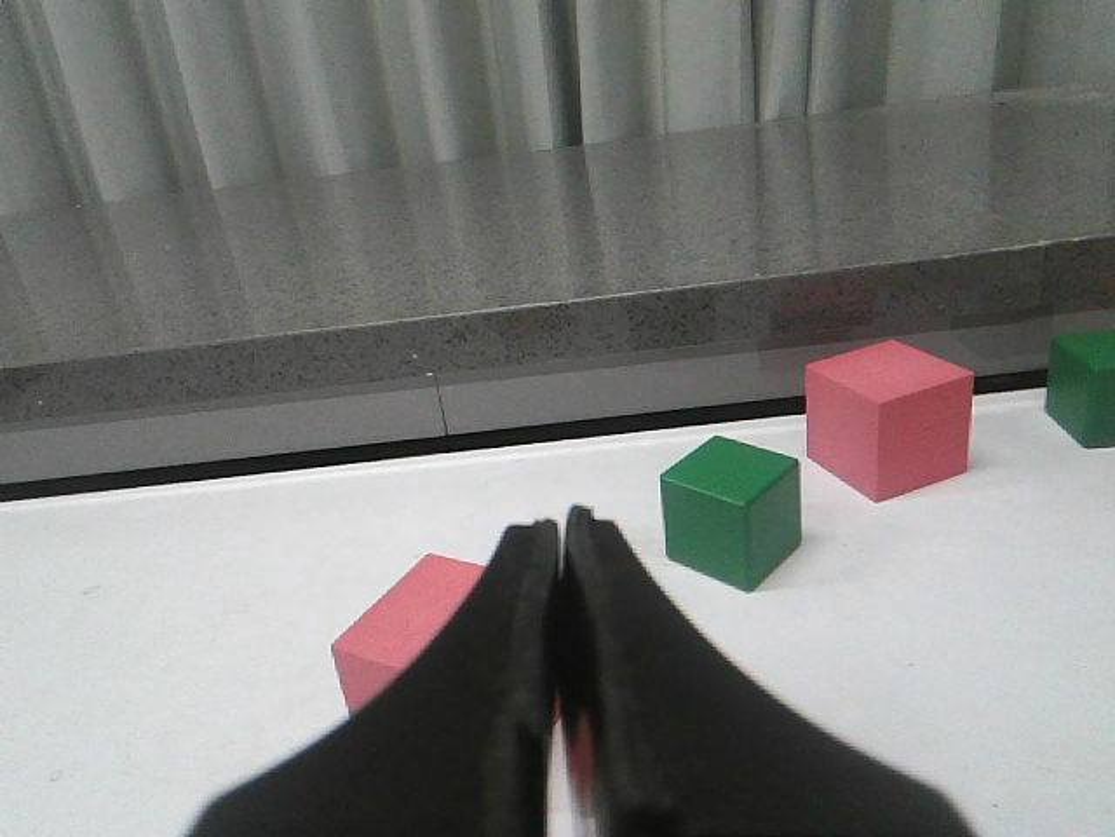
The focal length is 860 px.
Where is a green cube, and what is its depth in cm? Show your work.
Location: (734, 492)
Edges: (660, 491), (800, 533)
Apparent size = √((800 − 660)² + (533 − 491)²) = 146 px
Actual size ≈ 7.2 cm
Distance = focal length × actual size / apparent size = 860 × 7.2 / 146 = 42.4 cm
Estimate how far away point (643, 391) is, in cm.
54.9
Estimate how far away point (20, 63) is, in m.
1.05
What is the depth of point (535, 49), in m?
1.04
